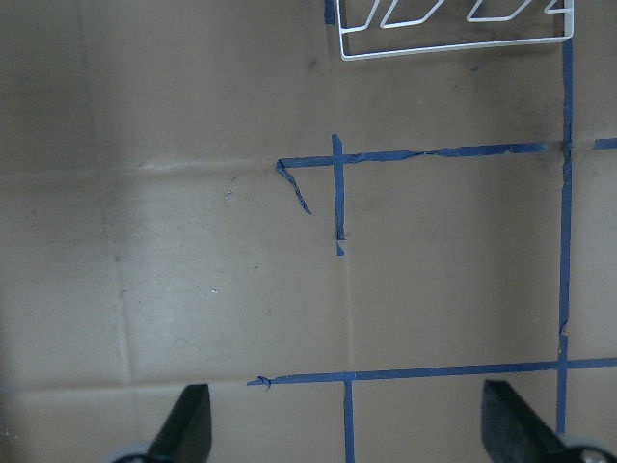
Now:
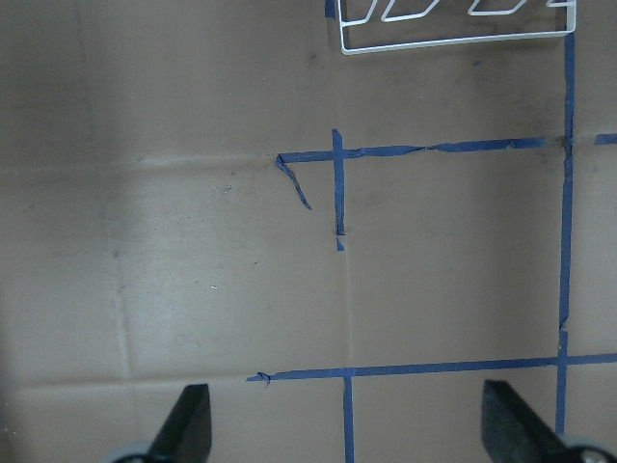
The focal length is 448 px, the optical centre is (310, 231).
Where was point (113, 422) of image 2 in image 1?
[114, 427]
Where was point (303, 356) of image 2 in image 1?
[303, 360]
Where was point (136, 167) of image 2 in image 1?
[137, 172]
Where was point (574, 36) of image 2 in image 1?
[572, 41]
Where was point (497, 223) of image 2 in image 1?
[497, 227]
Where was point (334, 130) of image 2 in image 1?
[333, 136]
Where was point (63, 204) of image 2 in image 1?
[64, 209]
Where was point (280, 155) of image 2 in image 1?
[280, 160]
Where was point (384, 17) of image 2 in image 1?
[383, 24]
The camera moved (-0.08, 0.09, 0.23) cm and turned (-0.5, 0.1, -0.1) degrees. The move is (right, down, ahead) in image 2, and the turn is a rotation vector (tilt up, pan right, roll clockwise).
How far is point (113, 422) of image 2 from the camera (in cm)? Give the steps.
Same point in image 1: (114, 427)
Lens distortion: small
Without the rotation = (114, 427) rotated by (0.5, -0.1, 0.1) degrees = (113, 422)
Parallax in x = 113 - 113 = 0 px, too small to triangulate
Depth ≈ 51.7 cm
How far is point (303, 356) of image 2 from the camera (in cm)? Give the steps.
Same point in image 1: (303, 360)
Lens distortion: small
Without the rotation = (303, 360) rotated by (0.5, -0.1, 0.1) degrees = (302, 356)
Parallax in x = 302 - 303 = -1 px, too small to triangulate
Depth ≈ 50.2 cm
